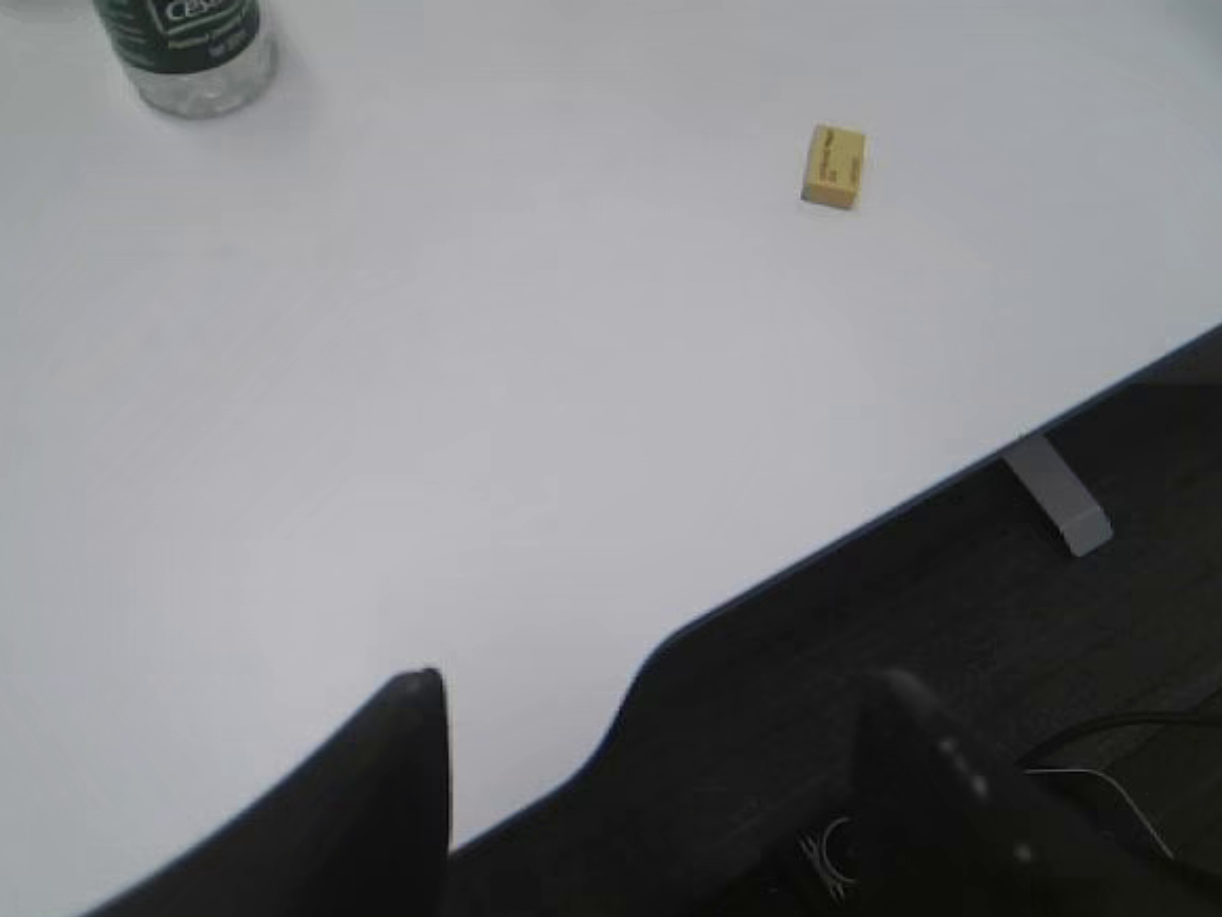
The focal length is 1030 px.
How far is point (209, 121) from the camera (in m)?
0.421
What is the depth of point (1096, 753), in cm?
101.7
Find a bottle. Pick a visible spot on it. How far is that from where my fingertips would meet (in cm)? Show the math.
Where the fingertips would meet: at (649, 772), depth ≈ 12.0 cm
Bottle: at (196, 57), depth ≈ 39.3 cm
Forward = object depth − fingertip depth = 39.3 − 12.0 = 27.3 cm
Right of the fingertips ≈ -16.4 cm
Down from the fingertips ≈ -18.9 cm
Total distance = √(forward² + right² + down²) = √(27.3² + (-16.4)² + (-18.9)²) = 37.0 cm
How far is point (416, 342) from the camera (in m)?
0.382
